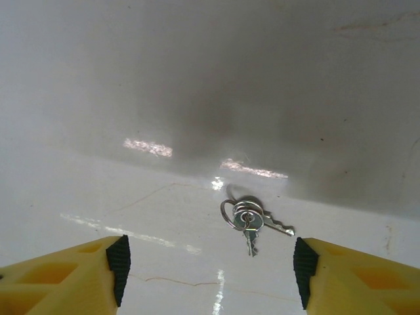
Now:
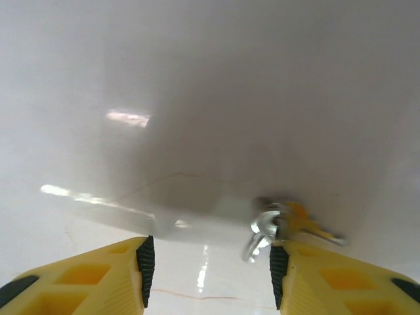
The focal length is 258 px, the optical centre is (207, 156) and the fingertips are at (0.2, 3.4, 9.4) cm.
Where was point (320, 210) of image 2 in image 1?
[271, 208]
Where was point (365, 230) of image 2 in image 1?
[305, 223]
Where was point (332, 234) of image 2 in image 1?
[283, 227]
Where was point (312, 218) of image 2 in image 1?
[266, 214]
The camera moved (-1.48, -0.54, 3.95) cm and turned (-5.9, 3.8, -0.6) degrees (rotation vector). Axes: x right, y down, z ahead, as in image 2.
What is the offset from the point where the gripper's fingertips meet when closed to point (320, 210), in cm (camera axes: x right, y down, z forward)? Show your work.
Same point in image 1: (271, 208)
Lens distortion: small
Without the rotation = (271, 208) rotated by (5.9, -3.8, 0.6) degrees = (252, 181)
Parallax in x = 252 - 320 = -68 px
Pixels from centre = 252 - 207 = 45 px
Depth = (focal length * move right - pixels from centre * move ahead) / parallax = (258 * (-1.48) - 45 * 3.95) / (-68) = (-381.84 - 177.75) / (-68) = -559.59 / (-68) = 8.2 cm
Right of the camera = (x - centre x) * depth / focal length = (320 - 207) * 8.2 / 258 = 3.6 cm
Down from the camera = (y - centre y) * depth / focal length = (210 - 156) * 8.2 / 258 = 1.7 cm
From the fingertips = (right, down, depth) - fingertips = (3.6, 1.7, 8.2) - (0.2, 3.4, 9.4) = (3.4, -1.7, -1.2) cm
Between the fingers? no
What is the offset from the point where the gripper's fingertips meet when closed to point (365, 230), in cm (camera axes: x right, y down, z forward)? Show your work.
Same point in image 1: (305, 223)
Lens distortion: small
Without the rotation = (305, 223) rotated by (5.9, -3.8, 0.6) degrees = (284, 195)
Parallax in x = 284 - 365 = -81 px
Pixels from centre = 284 - 207 = 77 px
Depth = (focal length * move right - pixels from centre * move ahead) / parallax = (258 * (-1.48) - 77 * 3.95) / (-81) = (-381.84 - 304.15) / (-81) = -685.99 / (-81) = 8.5 cm
Right of the camera = (x - centre x) * depth / focal length = (365 - 207) * 8.5 / 258 = 5.2 cm
Down from the camera = (y - centre y) * depth / focal length = (230 - 156) * 8.5 / 258 = 2.4 cm
From the fingertips = (right, down, depth) - fingertips = (5.2, 2.4, 8.5) - (0.2, 3.4, 9.4) = (5.0, -1.0, -0.9) cm
Between the fingers? no
